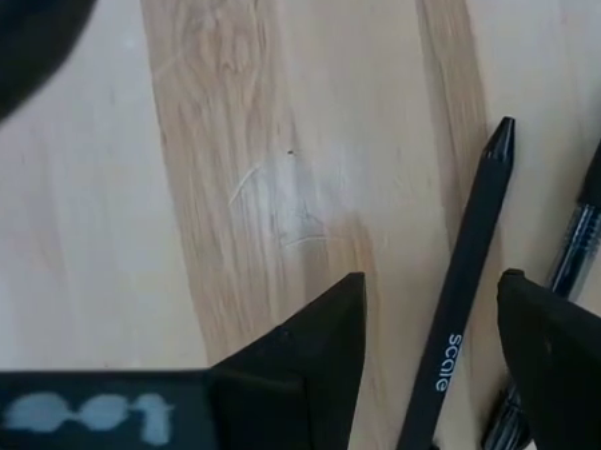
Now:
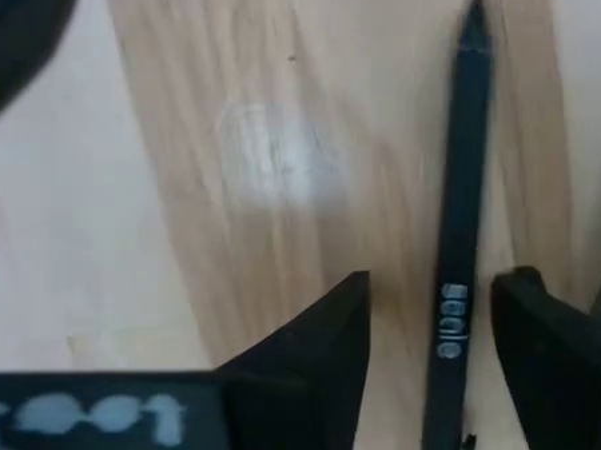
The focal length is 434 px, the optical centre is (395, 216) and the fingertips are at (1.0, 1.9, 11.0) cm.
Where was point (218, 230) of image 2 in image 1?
[227, 280]
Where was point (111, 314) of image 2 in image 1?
[136, 344]
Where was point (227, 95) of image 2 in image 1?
[240, 178]
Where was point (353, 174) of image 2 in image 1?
[333, 242]
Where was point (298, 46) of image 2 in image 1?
[295, 144]
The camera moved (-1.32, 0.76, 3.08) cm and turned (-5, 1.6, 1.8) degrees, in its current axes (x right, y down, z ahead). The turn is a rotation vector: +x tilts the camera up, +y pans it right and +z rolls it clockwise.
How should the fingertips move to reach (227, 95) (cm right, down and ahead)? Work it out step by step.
In image 1: (240, 178)
Lens distortion: small
Corrected for the turn = (240, 178) rotated by (5, -1.6, -1.8) degrees = (223, 144)
Shift in y = 144 - 95 = 49 px
Pixels from centre = 144 - 216 = -72 px
Depth = (focal length · move down - pixels from centre · move ahead) / shift = (434 · 0.76 - (-72) · 3.08) / 49 = (329.84 - (-221.76)) / 49 = 551.6 / 49 = 11.3 cm
Right of the camera = (x - centre x) · depth / focal length = (227 - 395) · 11.3 / 434 = -4.4 cm
Down from the camera = (y - centre y) · depth / focal length = (95 - 216) · 11.3 / 434 = -3.2 cm
From the fingertips = (right, down, depth) - fingertips = (-4.4, -3.2, 11.3) - (1.0, 1.9, 11.0) = (-5.4, -5.1, 0.3) cm
Between the fingers? no
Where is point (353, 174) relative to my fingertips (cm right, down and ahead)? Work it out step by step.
In image 1: (333, 242)
Lens distortion: small
Corrected for the turn = (333, 242) rotated by (5, -1.6, -1.8) degrees = (321, 206)
Shift in x = 321 - 353 = -32 px
Pixels from centre = 321 - 395 = -74 px
Depth = (focal length · move right - pixels from centre · move ahead) / shift = (434 · (-1.32) - (-74) · 3.08) / (-32) = (-572.88 - (-227.92)) / (-32) = -344.96 / (-32) = 10.8 cm
Right of the camera = (x - centre x) · depth / focal length = (353 - 395) · 10.8 / 434 = -1.0 cm
Down from the camera = (y - centre y) · depth / focal length = (174 - 216) · 10.8 / 434 = -1.0 cm
From the fingertips = (right, down, depth) - fingertips = (-1.0, -1.0, 10.8) - (1.0, 1.9, 11.0) = (-2.0, -2.9, -0.2) cm
Between the fingers? no
